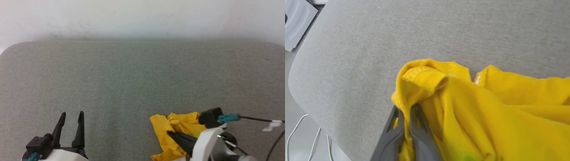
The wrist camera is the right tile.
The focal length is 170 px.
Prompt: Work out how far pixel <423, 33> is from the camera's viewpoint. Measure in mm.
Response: 251

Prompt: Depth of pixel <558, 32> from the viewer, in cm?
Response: 17.8

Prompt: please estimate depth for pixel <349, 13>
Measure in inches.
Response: 14.6

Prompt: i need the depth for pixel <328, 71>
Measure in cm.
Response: 32.9

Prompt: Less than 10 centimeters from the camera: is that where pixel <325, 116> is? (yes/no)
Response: No

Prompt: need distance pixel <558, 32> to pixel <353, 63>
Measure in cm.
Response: 29.4

